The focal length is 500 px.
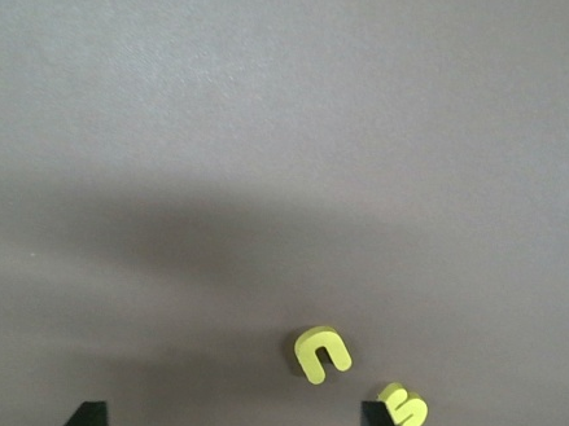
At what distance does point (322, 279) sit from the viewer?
0.242 m

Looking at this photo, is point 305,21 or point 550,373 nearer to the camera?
point 305,21

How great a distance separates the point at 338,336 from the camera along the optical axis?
0.243 meters

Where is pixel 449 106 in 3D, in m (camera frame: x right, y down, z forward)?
(0.077, -0.050, 0.239)

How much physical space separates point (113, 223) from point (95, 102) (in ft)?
0.173

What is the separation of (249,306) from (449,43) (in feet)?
0.502

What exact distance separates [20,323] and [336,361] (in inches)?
5.85

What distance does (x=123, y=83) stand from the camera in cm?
21.4

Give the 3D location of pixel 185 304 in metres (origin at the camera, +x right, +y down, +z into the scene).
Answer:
(-0.046, 0.043, 0.233)

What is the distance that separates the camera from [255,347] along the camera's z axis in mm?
242

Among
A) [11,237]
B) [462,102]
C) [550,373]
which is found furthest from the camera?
[550,373]

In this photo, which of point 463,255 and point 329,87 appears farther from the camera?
point 463,255

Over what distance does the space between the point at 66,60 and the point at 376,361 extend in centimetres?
20.1

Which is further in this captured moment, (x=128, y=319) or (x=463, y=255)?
(x=463, y=255)

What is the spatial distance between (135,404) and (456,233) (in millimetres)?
177

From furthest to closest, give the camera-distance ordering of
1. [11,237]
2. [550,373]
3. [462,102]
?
[550,373], [462,102], [11,237]

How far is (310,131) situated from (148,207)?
0.081 m

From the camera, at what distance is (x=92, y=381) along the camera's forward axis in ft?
0.757

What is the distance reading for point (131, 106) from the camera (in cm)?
21.6

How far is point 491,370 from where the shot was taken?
0.868ft

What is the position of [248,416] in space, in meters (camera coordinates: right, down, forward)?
(-0.018, 0.101, 0.246)

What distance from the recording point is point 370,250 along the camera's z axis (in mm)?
244

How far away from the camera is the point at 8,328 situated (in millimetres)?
221
